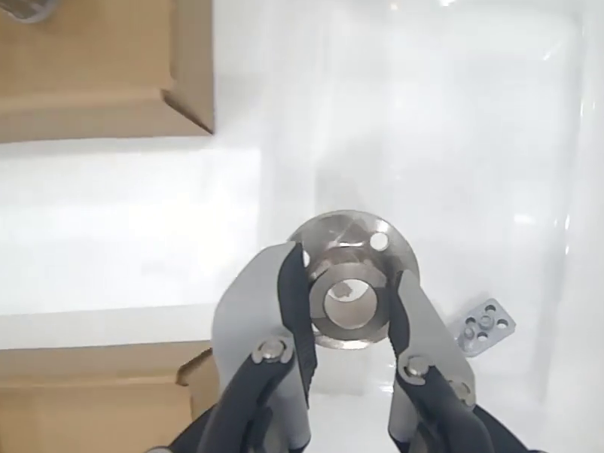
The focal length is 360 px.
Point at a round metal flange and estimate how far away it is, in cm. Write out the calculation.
Position in the image: (355, 253)
Edges: (343, 209), (376, 341)
Size in pixels = sqrt((376 - 343)^2 + (341 - 209)^2) = 136 px
True size ≈ 5.2 cm
Depth = focal length * true size / size in pixels = 360 * 5.2 / 136 = 13.8 cm
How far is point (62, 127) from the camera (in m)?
0.200
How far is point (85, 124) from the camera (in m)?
0.194
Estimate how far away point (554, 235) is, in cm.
23.5
